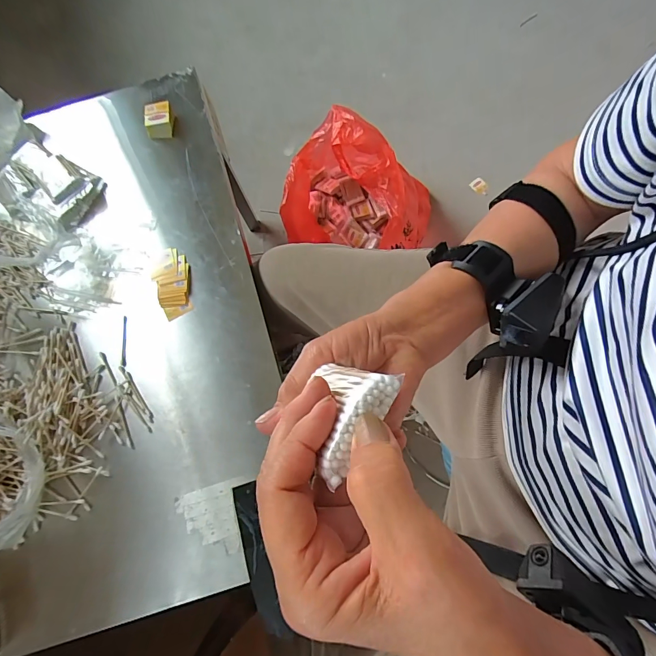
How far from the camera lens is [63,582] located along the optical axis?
45.4 cm

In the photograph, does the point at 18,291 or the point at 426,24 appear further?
the point at 426,24

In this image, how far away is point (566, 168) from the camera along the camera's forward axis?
0.969 feet

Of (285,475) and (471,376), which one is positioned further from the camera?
(471,376)

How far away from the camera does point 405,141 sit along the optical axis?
1429 mm

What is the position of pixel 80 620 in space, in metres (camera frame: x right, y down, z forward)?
(-0.282, 0.334, 0.432)

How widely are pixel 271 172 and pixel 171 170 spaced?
1.934 ft

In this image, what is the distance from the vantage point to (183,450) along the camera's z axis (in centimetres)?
47.3

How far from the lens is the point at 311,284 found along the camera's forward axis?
49.5 centimetres

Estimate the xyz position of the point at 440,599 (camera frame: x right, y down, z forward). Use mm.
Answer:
(39, 94, 131)

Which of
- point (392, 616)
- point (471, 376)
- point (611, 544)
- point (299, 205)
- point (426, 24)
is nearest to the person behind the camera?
point (392, 616)

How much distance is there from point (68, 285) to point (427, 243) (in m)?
0.812

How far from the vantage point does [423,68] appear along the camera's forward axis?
1.259 m

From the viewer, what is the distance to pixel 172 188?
0.577 metres

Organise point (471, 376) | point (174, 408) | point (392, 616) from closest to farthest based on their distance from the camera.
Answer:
point (392, 616) → point (471, 376) → point (174, 408)

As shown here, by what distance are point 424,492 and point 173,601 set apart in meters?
0.590

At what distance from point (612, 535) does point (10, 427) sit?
0.636 m

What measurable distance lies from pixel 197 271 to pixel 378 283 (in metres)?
0.262

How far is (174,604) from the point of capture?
424 millimetres

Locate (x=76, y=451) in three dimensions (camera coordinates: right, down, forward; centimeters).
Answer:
(-31.7, 15.6, 47.8)

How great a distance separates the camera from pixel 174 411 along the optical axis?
1.597 feet

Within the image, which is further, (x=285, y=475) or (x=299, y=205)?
(x=299, y=205)

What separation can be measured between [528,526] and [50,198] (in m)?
0.739
